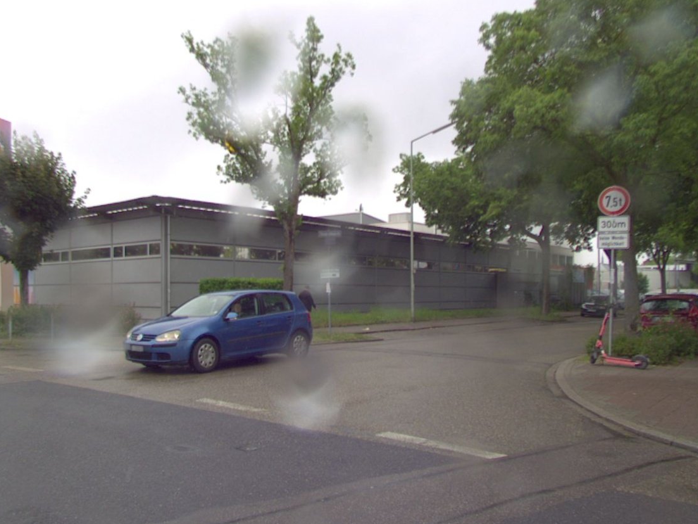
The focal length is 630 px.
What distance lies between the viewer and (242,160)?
1842 centimetres

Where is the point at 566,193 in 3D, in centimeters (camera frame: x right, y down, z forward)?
(1020, -311, 3088)

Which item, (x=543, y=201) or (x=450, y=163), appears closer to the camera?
(x=543, y=201)

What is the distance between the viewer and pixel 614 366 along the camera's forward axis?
12389 millimetres

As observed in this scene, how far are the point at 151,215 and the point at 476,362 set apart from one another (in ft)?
56.5

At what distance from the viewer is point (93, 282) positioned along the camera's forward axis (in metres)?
28.7

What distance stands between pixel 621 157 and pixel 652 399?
5.49 m

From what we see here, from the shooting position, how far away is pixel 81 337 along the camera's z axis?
1890 cm

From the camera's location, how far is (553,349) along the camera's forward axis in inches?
635

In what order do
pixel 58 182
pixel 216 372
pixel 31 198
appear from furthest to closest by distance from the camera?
pixel 58 182 → pixel 31 198 → pixel 216 372

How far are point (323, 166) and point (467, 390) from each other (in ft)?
37.3

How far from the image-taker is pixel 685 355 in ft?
45.5

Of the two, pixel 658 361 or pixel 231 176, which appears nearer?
pixel 658 361

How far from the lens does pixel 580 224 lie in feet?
125

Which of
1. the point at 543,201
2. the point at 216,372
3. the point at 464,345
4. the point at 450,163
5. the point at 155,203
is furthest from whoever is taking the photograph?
the point at 450,163

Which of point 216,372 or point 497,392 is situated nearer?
point 497,392

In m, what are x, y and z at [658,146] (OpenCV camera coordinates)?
(5.60, -2.03, 12.03)

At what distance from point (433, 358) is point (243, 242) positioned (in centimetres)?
1701

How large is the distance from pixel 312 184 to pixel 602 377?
11.3m

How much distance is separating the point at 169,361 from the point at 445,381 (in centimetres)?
467

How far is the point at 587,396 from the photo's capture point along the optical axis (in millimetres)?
9178

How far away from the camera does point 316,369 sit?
11420mm

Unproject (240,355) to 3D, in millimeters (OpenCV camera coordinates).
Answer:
(-2049, 1702, 11748)
